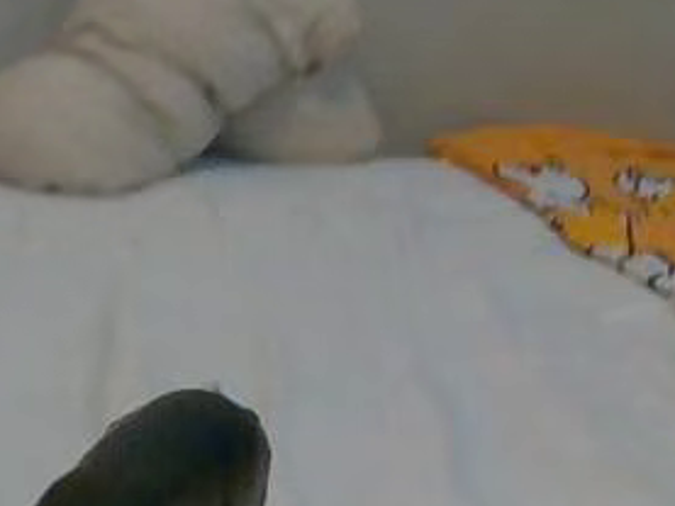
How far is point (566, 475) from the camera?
1.758ft

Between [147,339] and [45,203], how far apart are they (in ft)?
1.04

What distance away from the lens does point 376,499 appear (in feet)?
1.65

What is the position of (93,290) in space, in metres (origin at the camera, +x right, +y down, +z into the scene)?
(-0.176, 0.030, 0.755)

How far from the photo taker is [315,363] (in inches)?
25.87

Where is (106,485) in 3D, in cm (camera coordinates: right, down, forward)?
(-1.8, 1.9, 8.0)

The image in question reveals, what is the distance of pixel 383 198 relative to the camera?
1.05 metres

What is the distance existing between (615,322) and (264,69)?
50.5 cm

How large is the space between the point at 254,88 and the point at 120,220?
25.9cm

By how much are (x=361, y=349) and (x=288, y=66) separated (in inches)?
19.88

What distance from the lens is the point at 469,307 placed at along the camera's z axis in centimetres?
77.2

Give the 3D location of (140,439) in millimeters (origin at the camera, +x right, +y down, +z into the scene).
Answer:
(-18, 17, 91)

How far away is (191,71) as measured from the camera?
3.446ft

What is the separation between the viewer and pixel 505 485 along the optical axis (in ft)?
1.71

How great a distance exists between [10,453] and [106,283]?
0.25 meters

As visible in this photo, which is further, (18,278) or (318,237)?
(318,237)

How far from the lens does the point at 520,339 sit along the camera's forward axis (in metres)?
0.72

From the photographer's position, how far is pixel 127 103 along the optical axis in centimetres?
101.7

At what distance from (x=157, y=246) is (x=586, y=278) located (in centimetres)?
36.6
